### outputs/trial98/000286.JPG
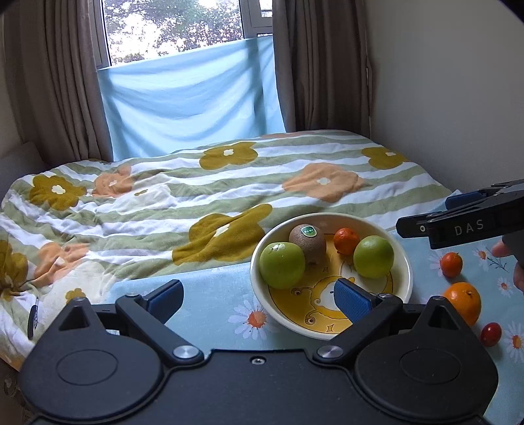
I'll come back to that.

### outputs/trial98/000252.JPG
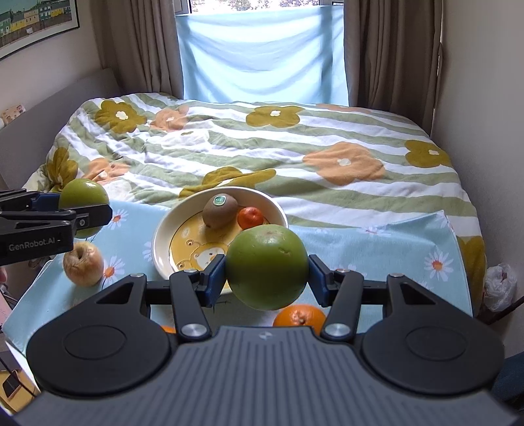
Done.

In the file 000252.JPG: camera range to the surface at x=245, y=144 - 38 inches
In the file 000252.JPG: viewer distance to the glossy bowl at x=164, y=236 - 14 inches
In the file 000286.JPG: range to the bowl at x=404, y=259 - 11 inches
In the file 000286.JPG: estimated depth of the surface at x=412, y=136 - 40 inches
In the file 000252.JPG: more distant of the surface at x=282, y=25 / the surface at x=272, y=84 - The surface at x=272, y=84
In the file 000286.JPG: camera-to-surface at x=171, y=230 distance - 29 inches
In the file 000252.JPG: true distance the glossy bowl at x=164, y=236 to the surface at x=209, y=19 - 61 inches
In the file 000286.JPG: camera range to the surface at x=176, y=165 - 41 inches
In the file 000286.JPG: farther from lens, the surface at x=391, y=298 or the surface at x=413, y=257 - The surface at x=413, y=257
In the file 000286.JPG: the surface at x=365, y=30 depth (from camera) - 38 inches
